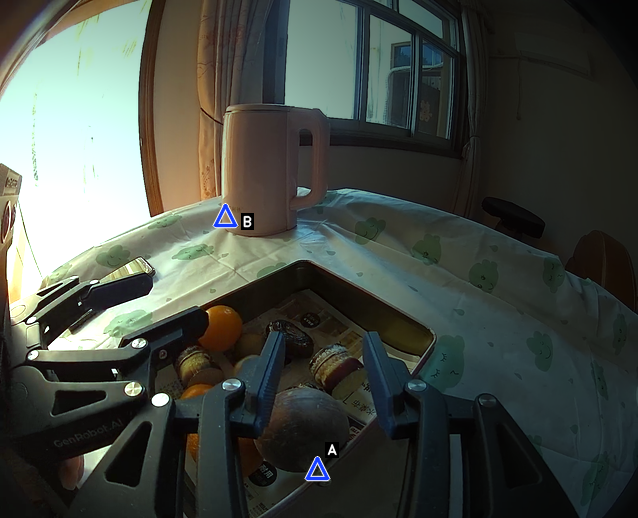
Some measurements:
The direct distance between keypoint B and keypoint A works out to 40 centimetres.
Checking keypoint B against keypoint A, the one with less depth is keypoint A.
